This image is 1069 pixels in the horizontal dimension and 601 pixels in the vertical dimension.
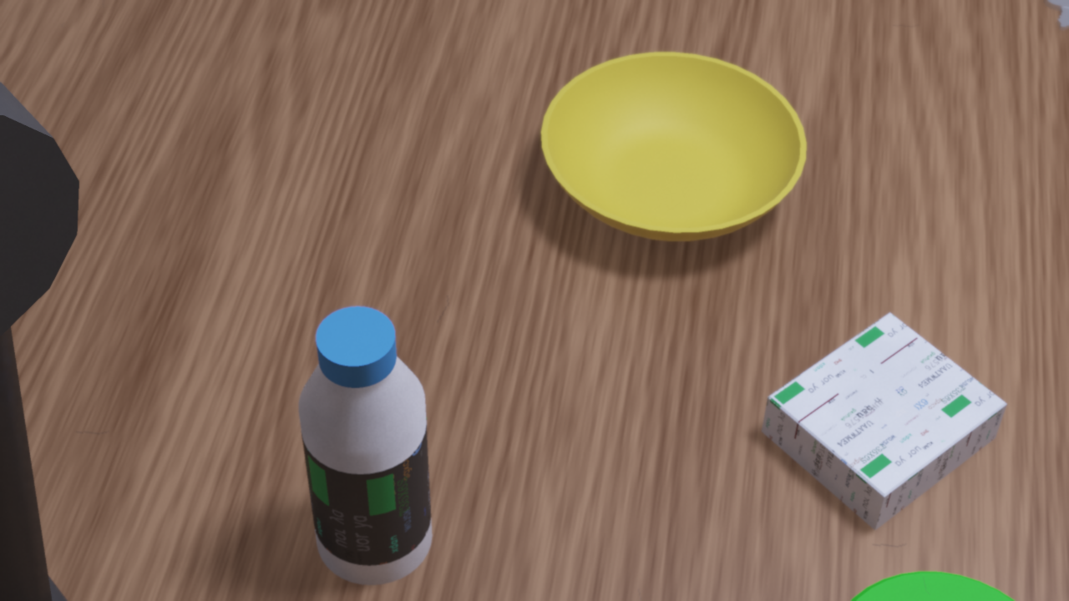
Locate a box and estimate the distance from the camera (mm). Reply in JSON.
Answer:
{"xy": [882, 419], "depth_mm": 776}

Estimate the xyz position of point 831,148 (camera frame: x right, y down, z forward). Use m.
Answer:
(0.158, -0.081, 0.933)

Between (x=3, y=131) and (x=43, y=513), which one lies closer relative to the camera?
(x=3, y=131)

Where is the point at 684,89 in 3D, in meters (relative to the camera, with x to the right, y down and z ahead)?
(0.080, -0.113, 0.934)

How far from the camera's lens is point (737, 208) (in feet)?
2.929

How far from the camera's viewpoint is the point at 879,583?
61.6cm

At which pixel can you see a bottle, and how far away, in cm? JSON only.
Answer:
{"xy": [366, 451], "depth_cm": 67.7}

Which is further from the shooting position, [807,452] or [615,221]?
[615,221]

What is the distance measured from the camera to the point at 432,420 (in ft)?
2.645

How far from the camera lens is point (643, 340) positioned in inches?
33.09

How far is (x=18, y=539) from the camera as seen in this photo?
528 mm

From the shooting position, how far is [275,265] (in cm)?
87.0

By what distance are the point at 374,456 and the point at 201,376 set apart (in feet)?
0.565

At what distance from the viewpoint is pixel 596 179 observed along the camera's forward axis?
90.7cm

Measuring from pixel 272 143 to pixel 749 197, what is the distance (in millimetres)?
253

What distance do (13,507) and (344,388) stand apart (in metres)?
0.172

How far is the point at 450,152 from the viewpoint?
3.042 ft

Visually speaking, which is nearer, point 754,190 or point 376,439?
point 376,439

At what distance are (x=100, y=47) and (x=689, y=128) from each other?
1.091 feet
